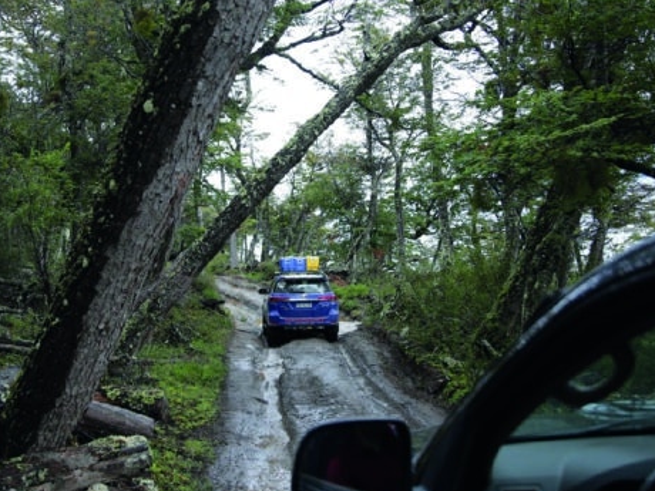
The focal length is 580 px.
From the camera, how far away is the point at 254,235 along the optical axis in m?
43.9

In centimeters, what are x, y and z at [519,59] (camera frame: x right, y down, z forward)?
(291, -285, 912)

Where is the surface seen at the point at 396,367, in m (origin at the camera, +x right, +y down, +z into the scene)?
(1.40, 2.52, 11.92)

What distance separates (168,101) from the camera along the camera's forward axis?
423 centimetres

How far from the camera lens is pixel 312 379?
1091 cm

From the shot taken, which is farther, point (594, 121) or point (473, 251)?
point (473, 251)

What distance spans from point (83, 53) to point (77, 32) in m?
0.53

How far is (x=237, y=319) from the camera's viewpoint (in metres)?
20.0

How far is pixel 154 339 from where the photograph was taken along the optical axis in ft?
40.8

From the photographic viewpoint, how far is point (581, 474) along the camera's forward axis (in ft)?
4.23

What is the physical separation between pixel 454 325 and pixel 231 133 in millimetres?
7944

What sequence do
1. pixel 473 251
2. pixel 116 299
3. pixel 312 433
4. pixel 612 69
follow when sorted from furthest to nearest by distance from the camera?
pixel 473 251
pixel 612 69
pixel 116 299
pixel 312 433

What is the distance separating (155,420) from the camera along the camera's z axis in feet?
23.1

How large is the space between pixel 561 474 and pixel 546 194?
8625mm

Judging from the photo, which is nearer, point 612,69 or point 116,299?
point 116,299

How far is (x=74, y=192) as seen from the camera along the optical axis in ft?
41.4

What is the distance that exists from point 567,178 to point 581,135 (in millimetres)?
480

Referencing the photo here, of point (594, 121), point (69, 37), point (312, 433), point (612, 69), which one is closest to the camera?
point (312, 433)

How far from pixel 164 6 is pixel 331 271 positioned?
2225 cm

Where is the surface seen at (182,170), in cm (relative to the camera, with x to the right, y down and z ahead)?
(-113, -59, 440)

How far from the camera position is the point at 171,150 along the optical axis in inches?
169

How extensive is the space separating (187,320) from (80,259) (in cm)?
1097

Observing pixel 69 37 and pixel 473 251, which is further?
pixel 69 37
